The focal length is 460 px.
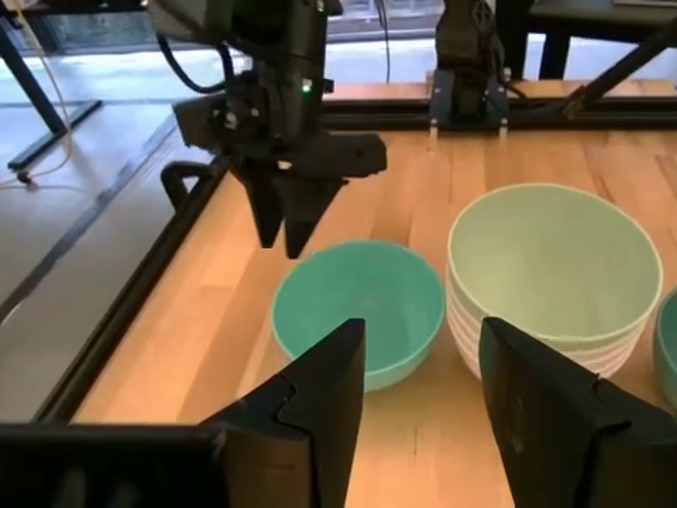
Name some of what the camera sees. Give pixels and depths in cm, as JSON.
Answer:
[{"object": "pale mint bowl", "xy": [557, 268], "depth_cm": 38.8}, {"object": "teal bowl", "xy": [357, 306], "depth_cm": 43.7}]

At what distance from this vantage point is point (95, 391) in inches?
18.35

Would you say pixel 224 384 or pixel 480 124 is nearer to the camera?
pixel 224 384

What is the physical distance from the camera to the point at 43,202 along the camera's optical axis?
239.9 cm

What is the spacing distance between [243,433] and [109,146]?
10.071 ft

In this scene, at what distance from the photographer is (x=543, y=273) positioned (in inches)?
15.49

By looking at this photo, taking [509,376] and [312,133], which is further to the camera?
[312,133]

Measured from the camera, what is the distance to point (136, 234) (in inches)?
82.75

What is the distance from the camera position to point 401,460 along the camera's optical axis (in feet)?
1.213

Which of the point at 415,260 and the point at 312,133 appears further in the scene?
the point at 415,260

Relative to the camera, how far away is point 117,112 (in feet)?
10.078

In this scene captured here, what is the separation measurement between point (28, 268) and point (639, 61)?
2.260 meters

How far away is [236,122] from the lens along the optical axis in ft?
1.085

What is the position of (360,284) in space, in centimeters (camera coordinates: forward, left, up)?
(43.6, -2.2, -2.9)

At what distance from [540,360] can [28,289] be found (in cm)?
225.0

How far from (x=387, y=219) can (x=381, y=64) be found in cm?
265.0

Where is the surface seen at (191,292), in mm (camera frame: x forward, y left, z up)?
(546, 168, -45)

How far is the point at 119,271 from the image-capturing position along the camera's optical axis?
1.944m
